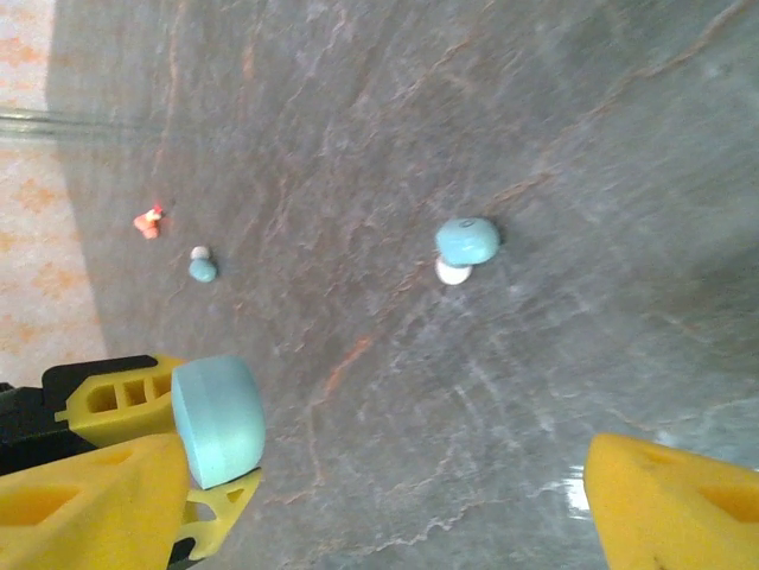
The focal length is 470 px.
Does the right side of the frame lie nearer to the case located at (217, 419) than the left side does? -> No
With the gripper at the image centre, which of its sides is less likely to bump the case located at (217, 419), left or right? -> Right
